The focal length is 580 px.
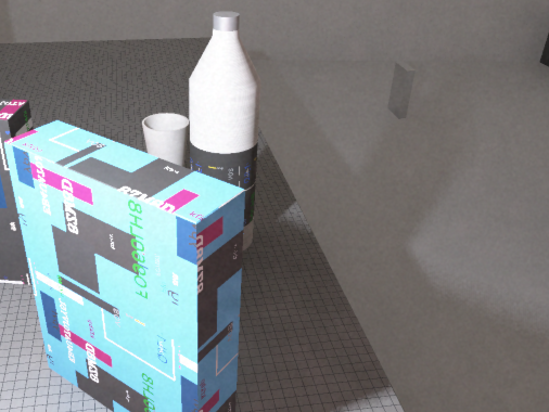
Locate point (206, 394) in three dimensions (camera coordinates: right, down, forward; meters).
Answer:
(-0.056, 0.155, 0.476)

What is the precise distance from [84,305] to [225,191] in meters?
0.188

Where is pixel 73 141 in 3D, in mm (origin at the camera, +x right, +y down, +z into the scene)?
(-166, -54, 469)

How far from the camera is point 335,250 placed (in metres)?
1.982

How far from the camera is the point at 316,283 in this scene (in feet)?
2.484

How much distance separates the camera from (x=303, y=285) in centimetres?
75.1

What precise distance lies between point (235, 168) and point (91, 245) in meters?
0.302

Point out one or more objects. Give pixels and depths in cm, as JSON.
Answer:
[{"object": "cup", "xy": [166, 141], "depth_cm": 90.8}, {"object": "bottle", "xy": [226, 113], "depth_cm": 68.7}]

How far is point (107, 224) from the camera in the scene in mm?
431

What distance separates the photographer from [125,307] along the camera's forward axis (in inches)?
18.37

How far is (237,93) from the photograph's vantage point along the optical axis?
2.225 ft

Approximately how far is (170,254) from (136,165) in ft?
0.266

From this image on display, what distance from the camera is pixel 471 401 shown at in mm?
1476

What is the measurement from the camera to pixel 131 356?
0.494m
